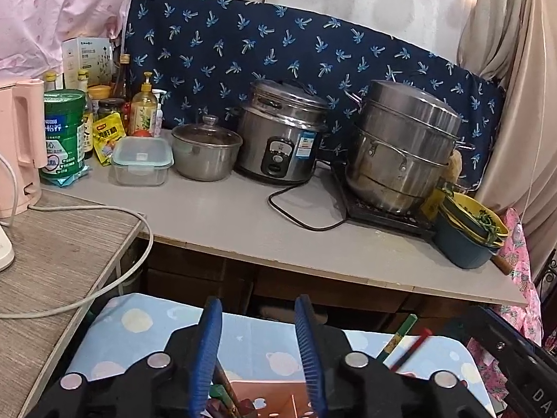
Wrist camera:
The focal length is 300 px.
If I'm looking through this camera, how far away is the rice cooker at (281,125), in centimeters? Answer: 73
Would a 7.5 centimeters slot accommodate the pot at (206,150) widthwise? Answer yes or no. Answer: No.
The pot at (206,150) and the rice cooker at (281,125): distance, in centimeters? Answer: 20
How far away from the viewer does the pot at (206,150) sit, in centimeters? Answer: 71
